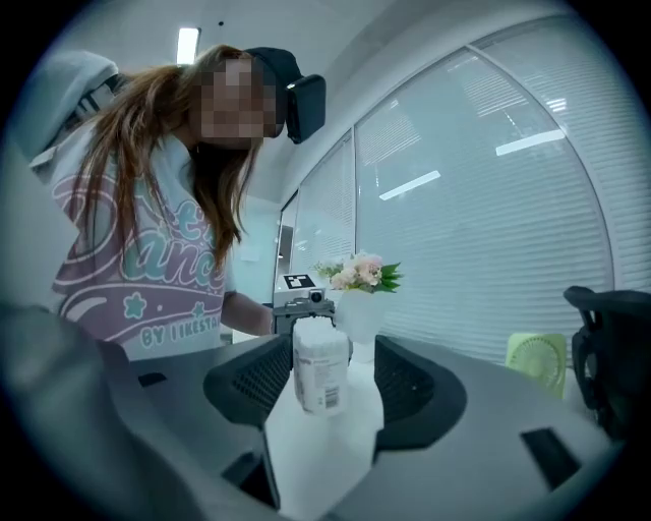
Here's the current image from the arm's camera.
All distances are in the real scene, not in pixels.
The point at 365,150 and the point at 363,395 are 129 cm apart.
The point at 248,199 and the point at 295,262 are 171 cm apart.
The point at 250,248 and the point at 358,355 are 260 cm apart.
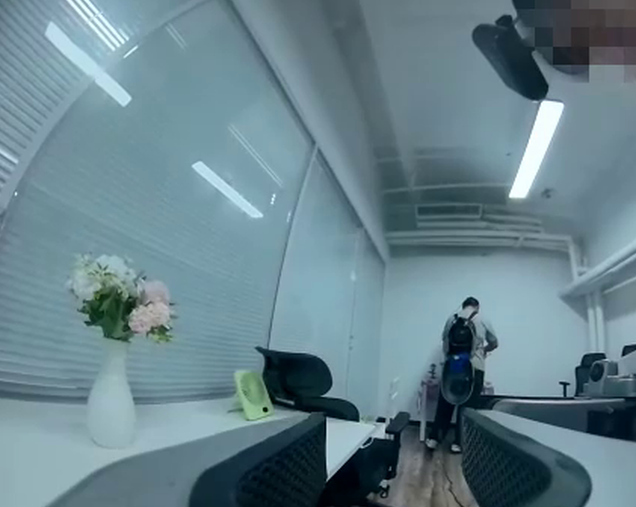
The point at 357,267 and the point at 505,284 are 216 cm apart.
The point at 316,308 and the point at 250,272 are 63 cm apart.
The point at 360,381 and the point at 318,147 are 220 cm apart.
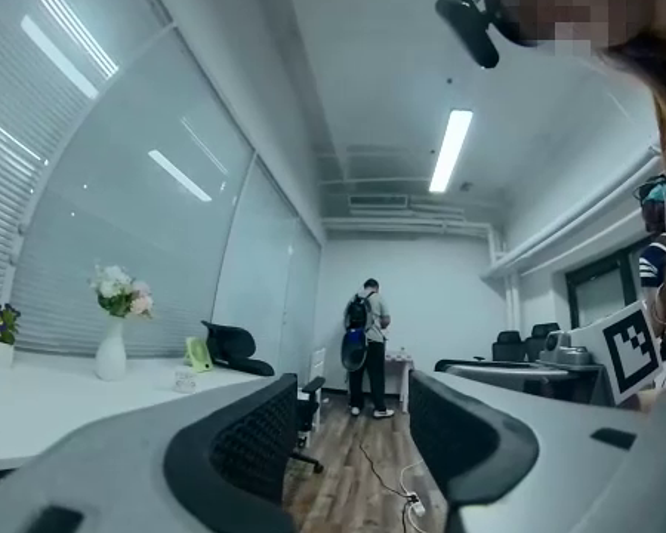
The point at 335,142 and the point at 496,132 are 205 cm apart.
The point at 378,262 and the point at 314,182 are 159 cm apart.
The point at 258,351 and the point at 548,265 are 349 cm apart.
